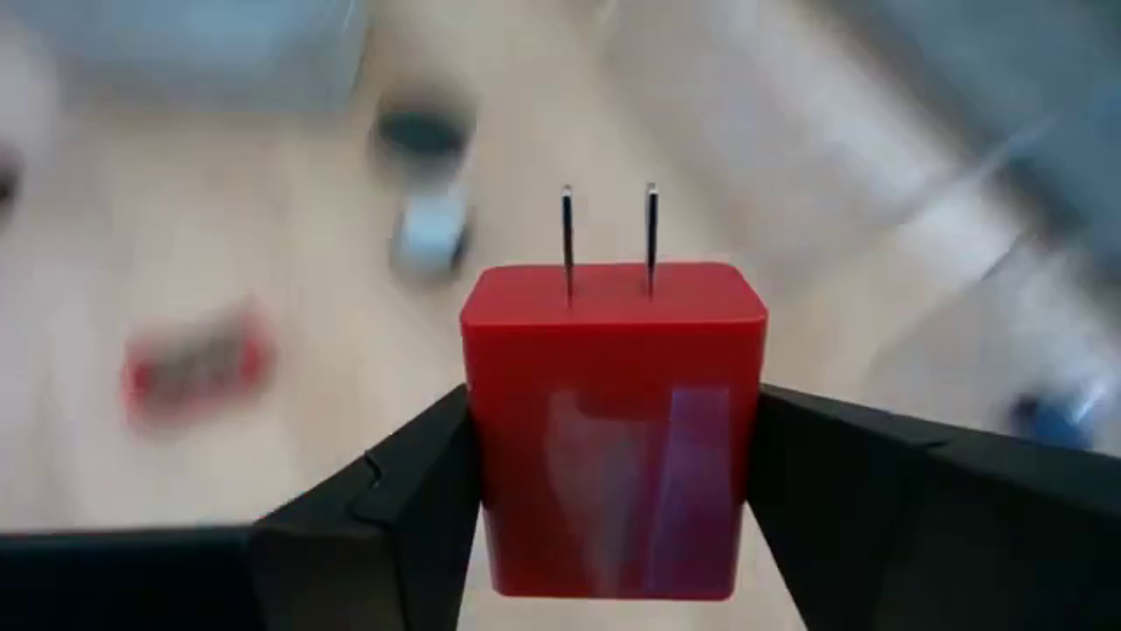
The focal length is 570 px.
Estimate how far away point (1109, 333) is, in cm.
38.5
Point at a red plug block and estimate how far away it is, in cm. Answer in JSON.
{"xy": [613, 370], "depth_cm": 8.6}
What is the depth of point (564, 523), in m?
0.096
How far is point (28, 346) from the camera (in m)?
0.292
